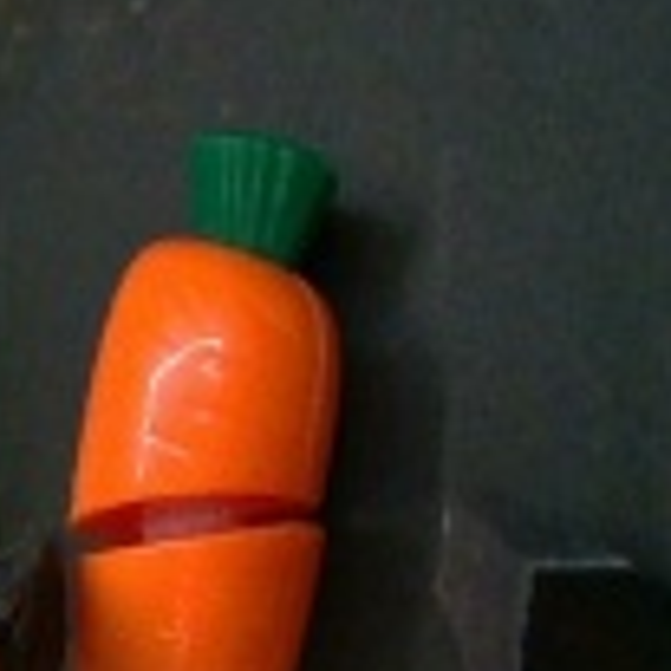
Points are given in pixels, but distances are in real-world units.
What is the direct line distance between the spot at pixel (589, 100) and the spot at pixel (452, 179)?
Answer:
Going straight from the spot at pixel (589, 100) to the spot at pixel (452, 179) covers 2 centimeters.
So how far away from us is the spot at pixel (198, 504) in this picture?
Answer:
Seen from the camera, the spot at pixel (198, 504) lies at a depth of 13 centimeters.
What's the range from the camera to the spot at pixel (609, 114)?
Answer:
The spot at pixel (609, 114) appears at a camera distance of 15 centimeters.
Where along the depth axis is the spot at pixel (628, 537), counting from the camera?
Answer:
The spot at pixel (628, 537) lies at roughly 14 centimeters from the camera.
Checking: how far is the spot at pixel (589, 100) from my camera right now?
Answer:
Seen from the camera, the spot at pixel (589, 100) lies at a depth of 15 centimeters.
